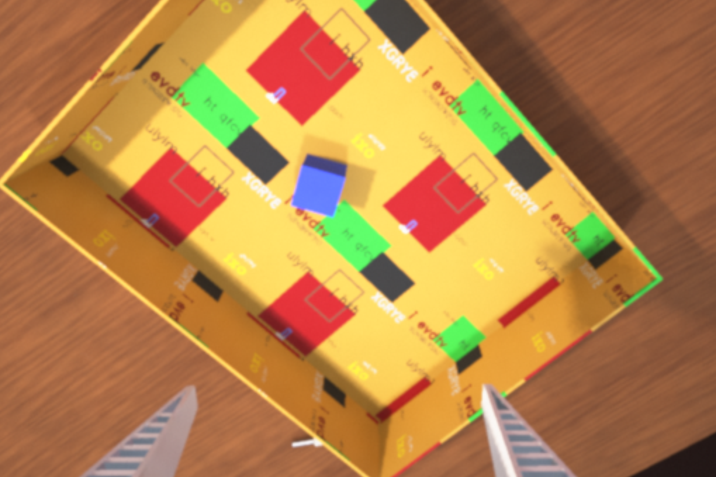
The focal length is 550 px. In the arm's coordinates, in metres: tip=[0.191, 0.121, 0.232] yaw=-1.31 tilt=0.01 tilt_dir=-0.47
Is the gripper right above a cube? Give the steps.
Cube: pixel (320, 185)
Spot straight below the gripper: (357, 189)
Gap right in the image ≈ -0.021 m
Gap up in the image ≈ 0.013 m
Image right, in the arm's axes = (cos(yaw), sin(yaw)) = (cos(-1.31), sin(-1.31)) = (0.258, -0.966)
Image up, in the arm's axes = (-sin(yaw), cos(yaw)) = (0.966, 0.258)
Move = gap right × image right + gap up × image up = -0.021 × (0.258, -0.966) + 0.013 × (0.966, 0.258) = (0.007, 0.024) m
Goal = tip + move = (0.191, 0.121) + (0.007, 0.024) = (0.198, 0.145) m
Length of the move = √(0.007² + 0.024²) = 0.025 m
Lined up (within 0.02 m)? 0.025 ≥ 0.02, so no
